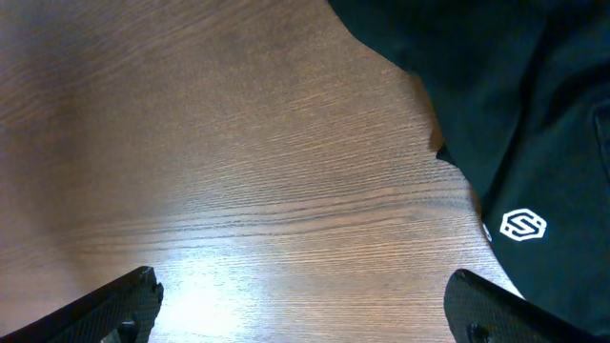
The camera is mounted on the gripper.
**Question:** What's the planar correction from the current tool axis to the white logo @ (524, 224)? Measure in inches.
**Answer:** Right 5.2 inches, down 1.3 inches

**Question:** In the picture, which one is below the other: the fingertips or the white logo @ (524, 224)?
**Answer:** The fingertips

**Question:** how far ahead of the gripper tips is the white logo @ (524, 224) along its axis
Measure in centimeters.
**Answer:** 8.2 centimeters

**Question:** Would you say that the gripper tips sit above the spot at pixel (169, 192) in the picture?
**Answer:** No

